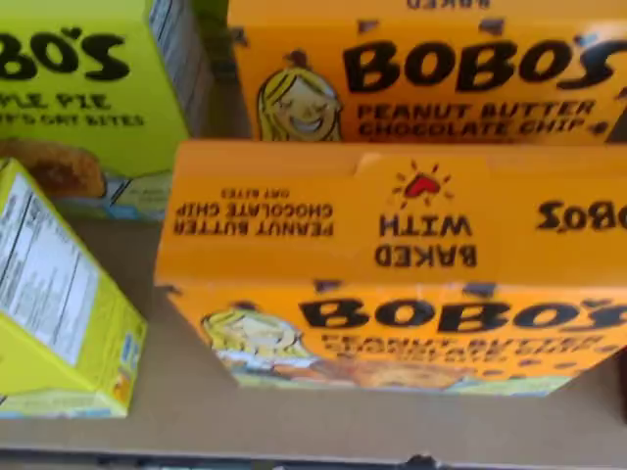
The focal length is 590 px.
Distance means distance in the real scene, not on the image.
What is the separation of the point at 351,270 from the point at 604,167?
3.16 inches

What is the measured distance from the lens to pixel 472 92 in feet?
0.753

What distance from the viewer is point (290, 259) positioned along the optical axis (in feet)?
0.547

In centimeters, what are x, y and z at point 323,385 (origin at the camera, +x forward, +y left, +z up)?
(28.3, -0.1, -6.7)

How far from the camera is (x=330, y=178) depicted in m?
0.176

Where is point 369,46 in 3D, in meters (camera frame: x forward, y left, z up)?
(0.211, -0.017, 0.071)

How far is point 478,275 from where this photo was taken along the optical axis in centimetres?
16.3

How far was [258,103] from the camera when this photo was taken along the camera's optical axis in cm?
24.3

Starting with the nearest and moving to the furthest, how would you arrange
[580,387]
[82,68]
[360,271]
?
[360,271] < [82,68] < [580,387]

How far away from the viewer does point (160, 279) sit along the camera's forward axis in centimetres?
16.6

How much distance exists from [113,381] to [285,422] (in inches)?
3.32

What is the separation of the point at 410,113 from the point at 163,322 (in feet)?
0.562

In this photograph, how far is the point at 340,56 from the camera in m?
0.216

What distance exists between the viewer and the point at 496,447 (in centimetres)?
28.4

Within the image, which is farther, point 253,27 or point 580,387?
point 580,387

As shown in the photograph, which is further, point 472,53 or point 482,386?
point 482,386

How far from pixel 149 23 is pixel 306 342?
0.128 m

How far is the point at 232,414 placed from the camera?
11.64 inches

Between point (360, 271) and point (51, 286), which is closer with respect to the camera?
point (360, 271)

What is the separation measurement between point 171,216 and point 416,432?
6.96 inches

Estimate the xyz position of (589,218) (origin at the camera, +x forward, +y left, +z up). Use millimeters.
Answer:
(167, -75, 8)

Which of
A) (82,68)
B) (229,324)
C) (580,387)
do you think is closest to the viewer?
(229,324)
